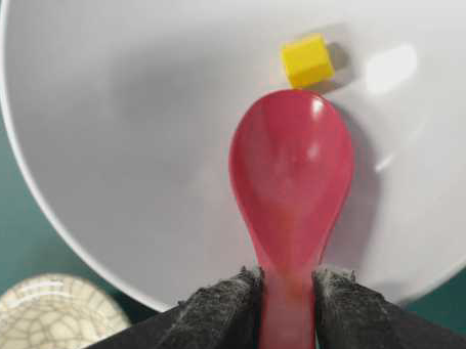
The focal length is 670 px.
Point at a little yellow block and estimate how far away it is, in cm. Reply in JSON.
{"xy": [308, 61], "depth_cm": 21.1}
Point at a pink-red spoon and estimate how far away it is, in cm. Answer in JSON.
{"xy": [289, 194], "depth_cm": 18.9}
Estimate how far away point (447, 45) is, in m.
0.204
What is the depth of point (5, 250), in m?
0.256
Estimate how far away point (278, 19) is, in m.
0.222
